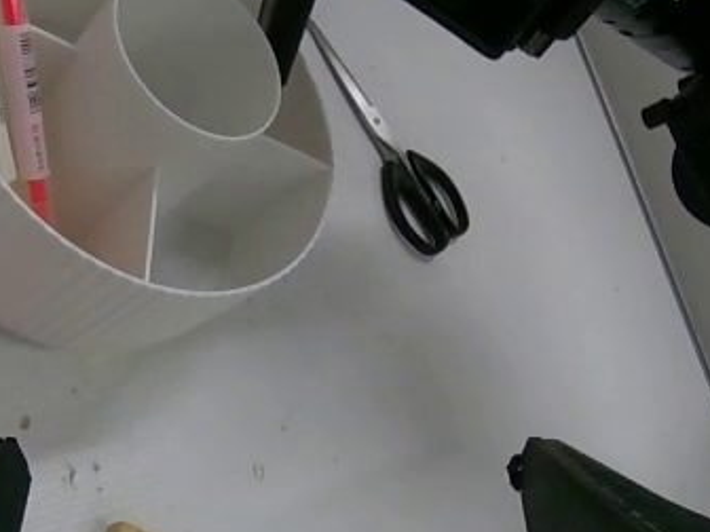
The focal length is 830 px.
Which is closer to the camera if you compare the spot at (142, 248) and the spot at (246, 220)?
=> spot at (142, 248)
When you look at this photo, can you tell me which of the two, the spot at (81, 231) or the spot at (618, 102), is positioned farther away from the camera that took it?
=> spot at (618, 102)
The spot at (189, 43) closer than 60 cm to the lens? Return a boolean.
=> true
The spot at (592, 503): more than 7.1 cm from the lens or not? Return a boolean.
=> true
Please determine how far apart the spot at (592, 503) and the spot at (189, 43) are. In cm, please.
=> 22.6
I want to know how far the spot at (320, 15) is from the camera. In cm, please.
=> 51.6
